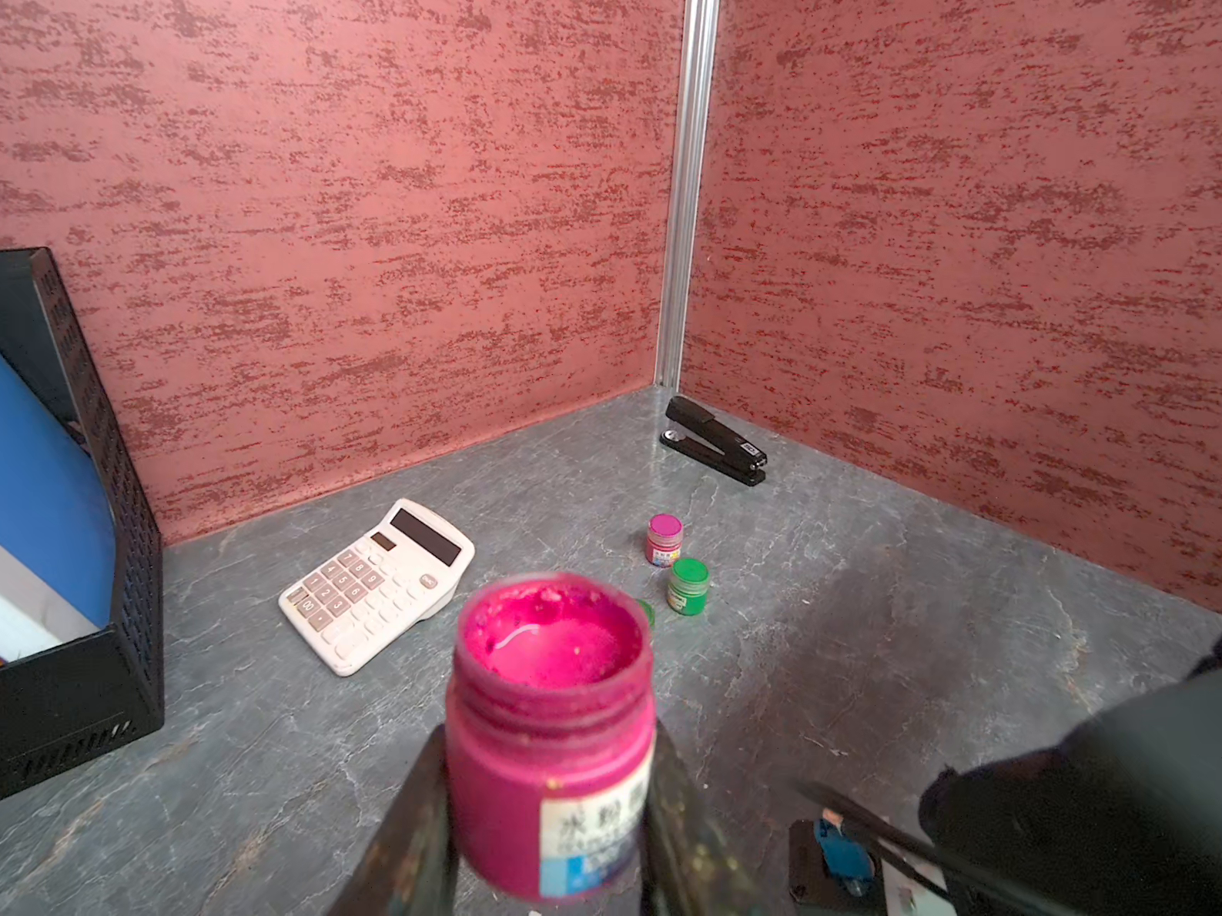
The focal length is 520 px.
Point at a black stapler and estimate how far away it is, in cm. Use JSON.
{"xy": [731, 456], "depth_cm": 64.4}
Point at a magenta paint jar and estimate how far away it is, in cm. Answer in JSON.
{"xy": [552, 718], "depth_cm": 6.4}
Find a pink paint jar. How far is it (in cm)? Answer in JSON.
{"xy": [665, 529], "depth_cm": 50.0}
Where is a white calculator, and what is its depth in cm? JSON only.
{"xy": [388, 580], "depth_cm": 45.9}
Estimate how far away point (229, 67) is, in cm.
46.5
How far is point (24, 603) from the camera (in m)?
0.312
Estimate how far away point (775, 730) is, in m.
0.361
